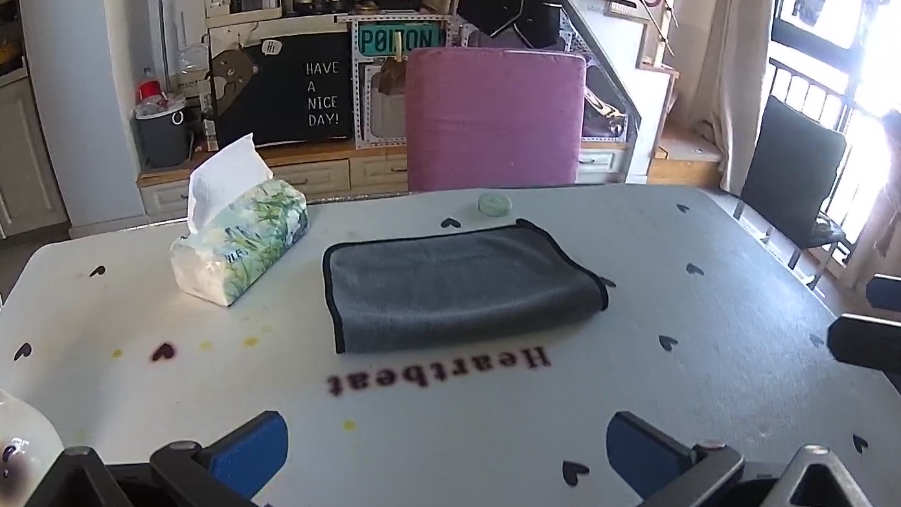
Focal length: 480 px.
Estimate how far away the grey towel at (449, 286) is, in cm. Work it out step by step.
Real span: about 29.8 cm
Edges: (327, 303), (585, 269)
Apparent span = sqrt((585 - 327)^2 + (303 - 269)^2) = 260 px
Distance from the camera = focal length * real span / apparent span = 480 * 29.8 / 260 = 55.0 cm
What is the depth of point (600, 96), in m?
2.114
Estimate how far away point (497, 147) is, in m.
1.877
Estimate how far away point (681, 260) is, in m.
0.642
